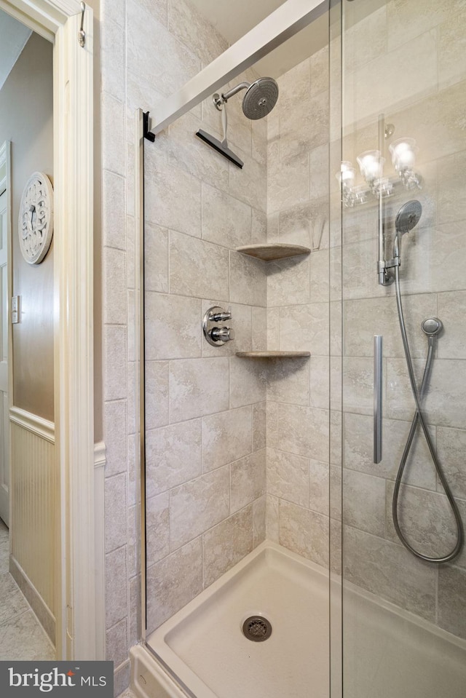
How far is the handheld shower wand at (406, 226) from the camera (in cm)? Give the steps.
Endpoints: (420, 203), (393, 257)
Real size ≈ 17.3 cm
Size in the image = sqrt((420 - 393)^2 + (257 - 203)^2) = 60 px
Focal length ≈ 330 px
Distance = focal length * real size / size in the image = 330 * 17.3 / 60 = 95.2 cm
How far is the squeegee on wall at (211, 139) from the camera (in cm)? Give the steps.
Endpoints: (219, 95), (241, 169)
Real size ≈ 31.9 cm
Size in the image = sqrt((241 - 219)^2 + (169 - 95)^2) = 77 px
Distance = focal length * real size / size in the image = 330 * 31.9 / 77 = 136.7 cm
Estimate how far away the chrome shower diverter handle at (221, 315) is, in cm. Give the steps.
Endpoints: (209, 314), (231, 314)
Real size ≈ 9.1 cm
Size in the image = 231 - 209 = 22 px
Distance = focal length * real size / size in the image = 330 * 9.1 / 22 = 136.5 cm
